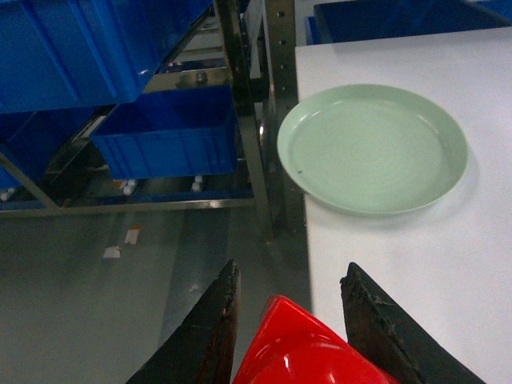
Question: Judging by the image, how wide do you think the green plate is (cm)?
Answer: 19.1

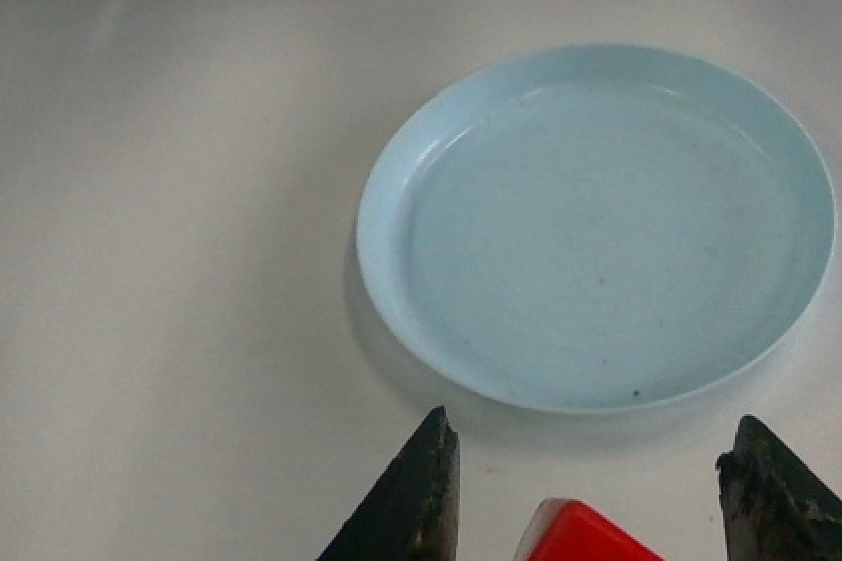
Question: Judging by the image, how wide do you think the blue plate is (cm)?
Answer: 18.7

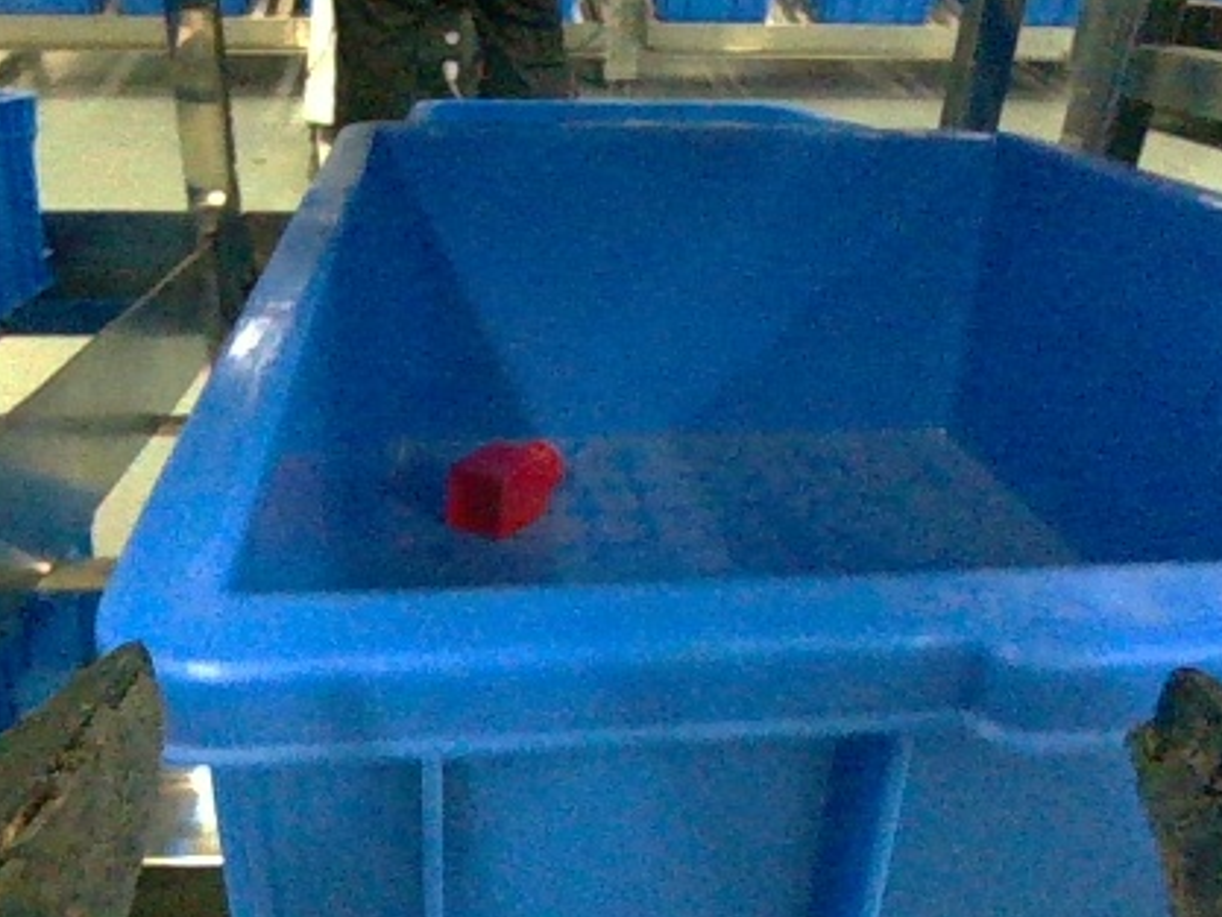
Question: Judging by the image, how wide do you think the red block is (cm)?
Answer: 5.5

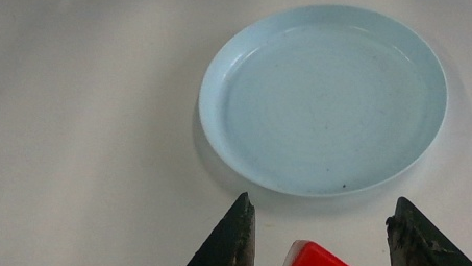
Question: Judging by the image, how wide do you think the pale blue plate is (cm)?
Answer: 18.6

